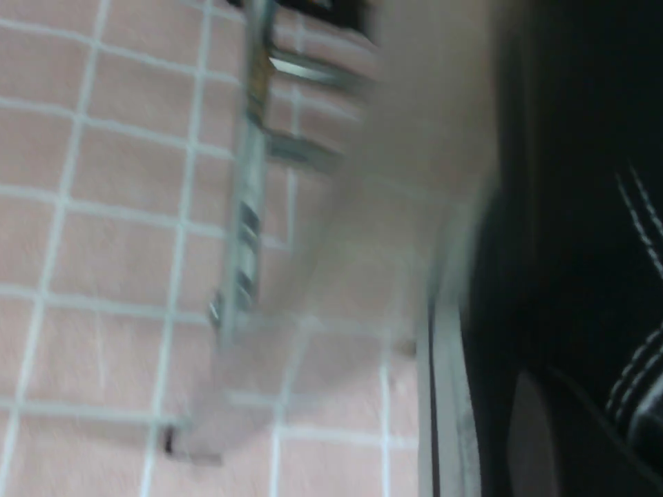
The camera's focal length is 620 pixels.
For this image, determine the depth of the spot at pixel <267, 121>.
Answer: 314 millimeters
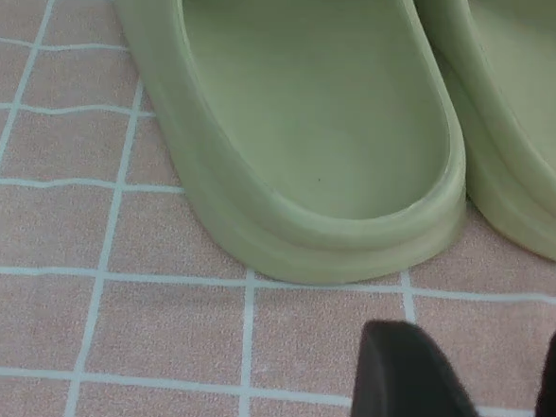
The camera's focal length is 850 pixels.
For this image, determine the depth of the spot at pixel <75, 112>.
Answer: 326 millimeters
